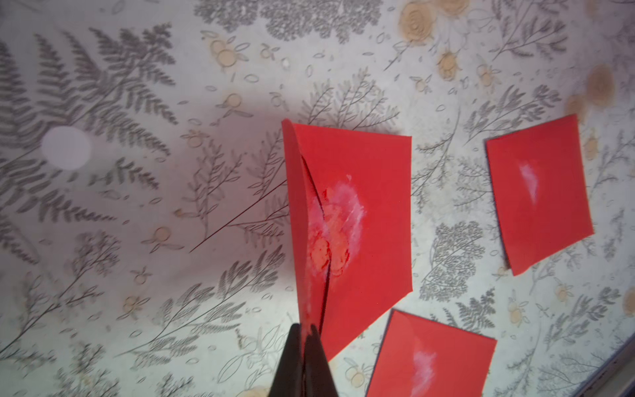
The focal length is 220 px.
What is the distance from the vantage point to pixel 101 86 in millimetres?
117

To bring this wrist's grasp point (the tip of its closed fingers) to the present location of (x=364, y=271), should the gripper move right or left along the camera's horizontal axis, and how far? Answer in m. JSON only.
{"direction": "right", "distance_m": 0.035}

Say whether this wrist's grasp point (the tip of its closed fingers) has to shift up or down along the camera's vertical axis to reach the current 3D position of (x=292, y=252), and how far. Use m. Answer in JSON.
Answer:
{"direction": "up", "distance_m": 0.022}

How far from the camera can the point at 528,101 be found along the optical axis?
0.175 meters

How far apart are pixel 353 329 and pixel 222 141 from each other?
0.141 meters

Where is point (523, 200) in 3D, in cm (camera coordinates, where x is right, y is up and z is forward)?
(17.5, 0.4, 18.1)

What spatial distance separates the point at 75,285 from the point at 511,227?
29.8 cm

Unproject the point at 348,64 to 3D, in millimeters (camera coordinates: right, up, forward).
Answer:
(26, 88, 147)

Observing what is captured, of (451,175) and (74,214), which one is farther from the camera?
(451,175)

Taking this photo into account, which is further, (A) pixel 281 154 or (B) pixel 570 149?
(B) pixel 570 149

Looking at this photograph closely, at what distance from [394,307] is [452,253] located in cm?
6.0

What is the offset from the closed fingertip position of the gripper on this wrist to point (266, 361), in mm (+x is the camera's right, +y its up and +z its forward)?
(-28, -44, 48)

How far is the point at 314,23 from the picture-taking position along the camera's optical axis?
14.0 centimetres

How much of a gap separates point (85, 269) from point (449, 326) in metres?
0.246

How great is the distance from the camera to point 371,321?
0.159m

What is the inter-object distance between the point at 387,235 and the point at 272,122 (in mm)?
102

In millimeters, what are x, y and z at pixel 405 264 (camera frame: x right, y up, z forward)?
(70, -40, 162)

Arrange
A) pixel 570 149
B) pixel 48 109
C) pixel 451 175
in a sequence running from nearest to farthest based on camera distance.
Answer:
pixel 48 109
pixel 451 175
pixel 570 149

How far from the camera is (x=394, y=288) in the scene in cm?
16.1

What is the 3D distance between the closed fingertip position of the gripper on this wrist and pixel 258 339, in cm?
6.4

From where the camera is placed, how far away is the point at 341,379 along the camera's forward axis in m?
0.154

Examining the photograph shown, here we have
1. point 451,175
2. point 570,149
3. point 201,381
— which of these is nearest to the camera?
point 201,381

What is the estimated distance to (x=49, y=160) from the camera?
0.376 ft

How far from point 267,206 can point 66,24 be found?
133mm

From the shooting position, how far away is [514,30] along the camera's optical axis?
0.168m

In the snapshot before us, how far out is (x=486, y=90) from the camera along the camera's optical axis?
0.550 ft

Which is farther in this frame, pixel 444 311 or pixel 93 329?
pixel 444 311
